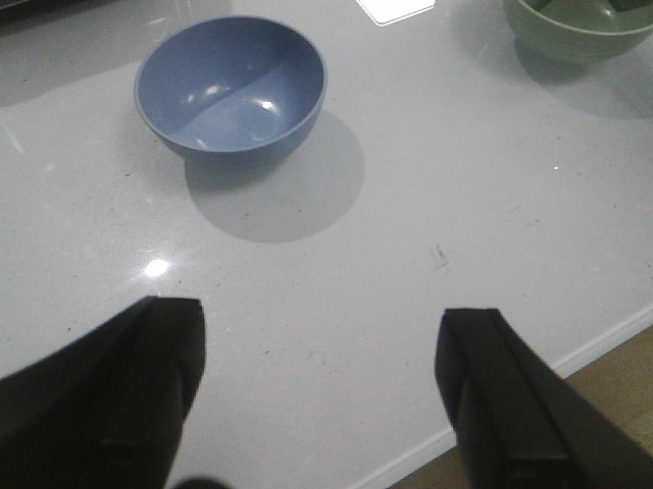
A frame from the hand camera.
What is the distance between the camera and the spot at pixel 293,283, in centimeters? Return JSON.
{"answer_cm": 33.5}
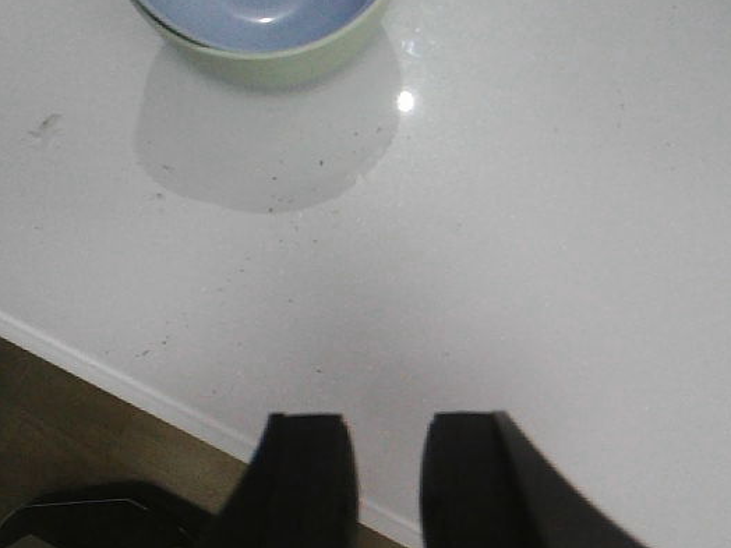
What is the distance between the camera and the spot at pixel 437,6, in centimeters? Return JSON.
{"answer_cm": 37.9}
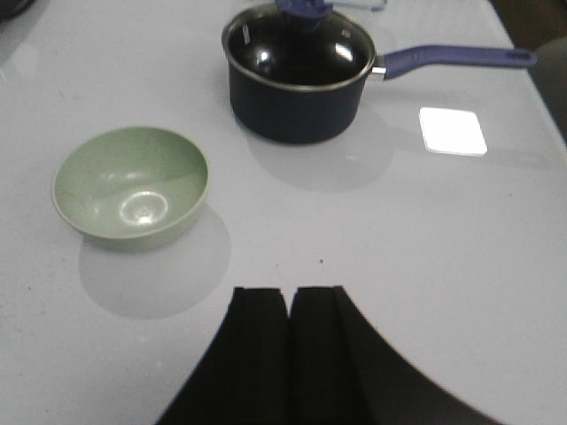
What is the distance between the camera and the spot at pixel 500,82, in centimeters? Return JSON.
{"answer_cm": 62.2}
